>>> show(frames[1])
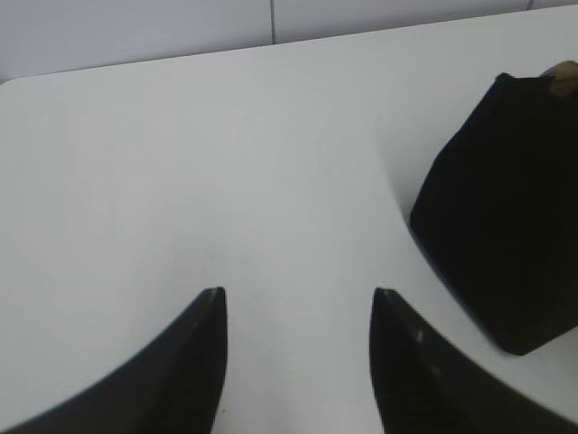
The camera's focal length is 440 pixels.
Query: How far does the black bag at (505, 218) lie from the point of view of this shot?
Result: 335mm
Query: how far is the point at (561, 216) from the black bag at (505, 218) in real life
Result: 44mm
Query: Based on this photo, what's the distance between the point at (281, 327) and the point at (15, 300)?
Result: 258mm
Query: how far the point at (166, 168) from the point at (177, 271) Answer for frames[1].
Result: 139mm
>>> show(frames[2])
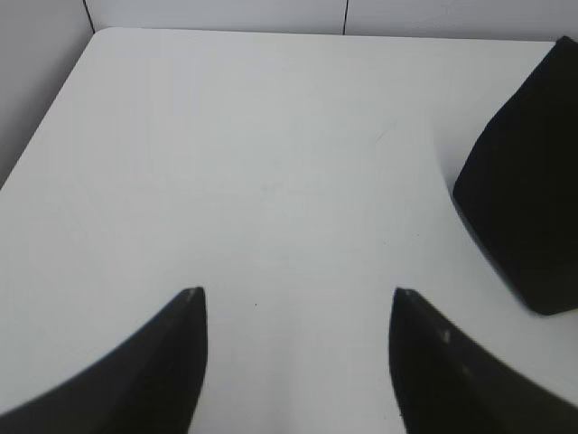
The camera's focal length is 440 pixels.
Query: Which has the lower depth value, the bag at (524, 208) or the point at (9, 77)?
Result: the bag at (524, 208)
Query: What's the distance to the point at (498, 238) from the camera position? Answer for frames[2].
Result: 421mm
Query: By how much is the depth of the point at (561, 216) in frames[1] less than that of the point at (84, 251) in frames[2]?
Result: 138mm
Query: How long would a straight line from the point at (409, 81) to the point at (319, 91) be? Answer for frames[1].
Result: 120mm
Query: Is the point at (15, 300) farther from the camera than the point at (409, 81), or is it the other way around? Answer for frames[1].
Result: the point at (409, 81)
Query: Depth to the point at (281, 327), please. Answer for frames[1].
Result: 403mm
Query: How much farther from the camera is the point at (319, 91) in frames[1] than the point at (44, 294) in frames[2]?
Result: 194mm
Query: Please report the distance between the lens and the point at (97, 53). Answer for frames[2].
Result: 682mm
